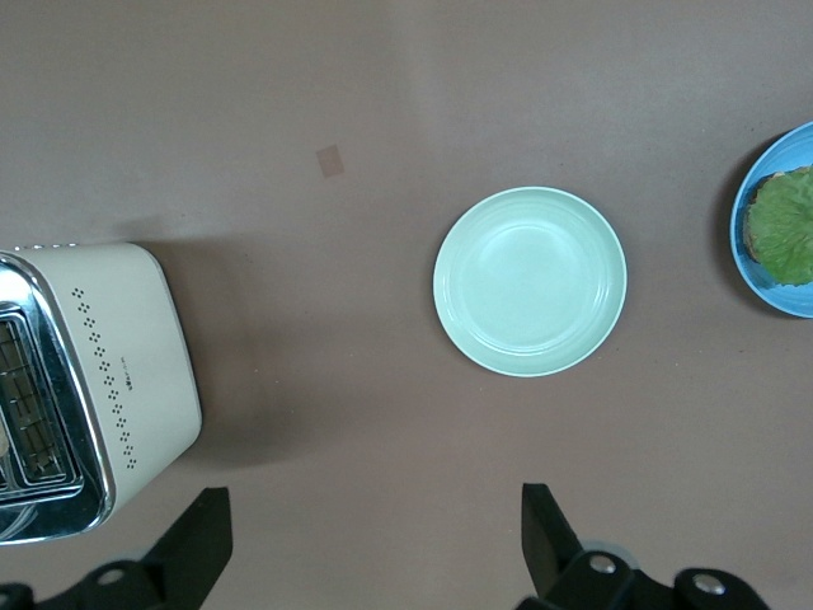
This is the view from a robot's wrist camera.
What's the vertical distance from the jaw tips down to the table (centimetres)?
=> roughly 39.0 centimetres
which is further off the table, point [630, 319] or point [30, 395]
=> point [30, 395]
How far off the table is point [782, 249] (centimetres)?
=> roughly 3.2 centimetres
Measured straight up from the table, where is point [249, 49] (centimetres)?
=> roughly 0.0 centimetres
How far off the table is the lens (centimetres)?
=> roughly 53.9 centimetres
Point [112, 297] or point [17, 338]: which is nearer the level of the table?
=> point [112, 297]
